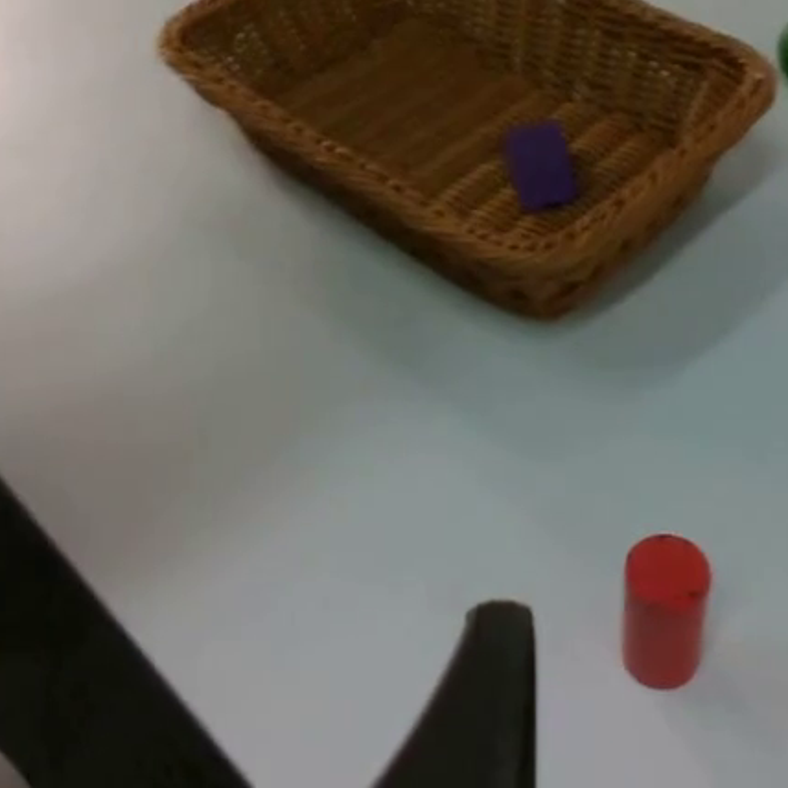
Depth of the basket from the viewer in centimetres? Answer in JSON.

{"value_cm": 51.3}

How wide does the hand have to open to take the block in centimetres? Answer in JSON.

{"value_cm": 3.2}

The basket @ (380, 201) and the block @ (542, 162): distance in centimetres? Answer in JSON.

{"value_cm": 10.2}

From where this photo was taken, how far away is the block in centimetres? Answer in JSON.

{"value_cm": 57.3}

